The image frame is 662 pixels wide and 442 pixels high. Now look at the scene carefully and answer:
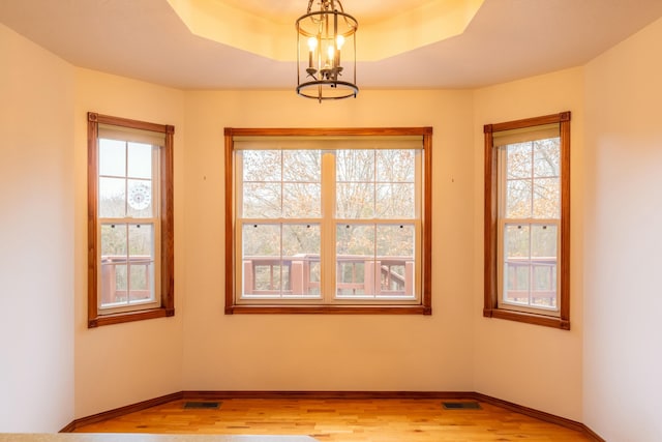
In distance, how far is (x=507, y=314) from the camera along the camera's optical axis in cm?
387

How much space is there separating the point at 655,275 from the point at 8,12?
12.9ft

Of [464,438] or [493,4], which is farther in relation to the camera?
[464,438]

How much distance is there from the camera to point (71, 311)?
11.3ft

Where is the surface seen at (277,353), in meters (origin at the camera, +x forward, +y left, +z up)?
(4.08, 0.46, -1.13)

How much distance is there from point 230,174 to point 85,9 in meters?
1.72

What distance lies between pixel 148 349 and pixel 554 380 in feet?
10.5

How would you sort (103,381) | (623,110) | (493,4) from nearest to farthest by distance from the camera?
1. (493,4)
2. (623,110)
3. (103,381)

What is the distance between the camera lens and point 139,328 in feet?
12.6

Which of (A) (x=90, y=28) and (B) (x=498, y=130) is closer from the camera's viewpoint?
(A) (x=90, y=28)

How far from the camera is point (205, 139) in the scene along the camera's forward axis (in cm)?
407

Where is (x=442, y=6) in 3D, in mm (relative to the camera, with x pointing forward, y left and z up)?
(3016, -704, 1356)

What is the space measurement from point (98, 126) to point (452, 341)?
3327 mm

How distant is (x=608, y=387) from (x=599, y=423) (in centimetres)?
30

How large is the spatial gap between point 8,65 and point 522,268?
3867 mm

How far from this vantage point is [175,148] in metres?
4.02

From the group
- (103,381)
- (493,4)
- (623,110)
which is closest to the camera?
(493,4)

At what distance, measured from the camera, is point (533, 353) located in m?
3.75

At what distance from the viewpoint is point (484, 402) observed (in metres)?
4.00

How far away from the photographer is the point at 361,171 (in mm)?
4148

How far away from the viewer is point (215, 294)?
161 inches

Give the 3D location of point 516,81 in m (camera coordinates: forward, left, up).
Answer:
(3.83, -1.49, 1.12)

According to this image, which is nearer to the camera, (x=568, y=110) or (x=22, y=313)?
(x=22, y=313)
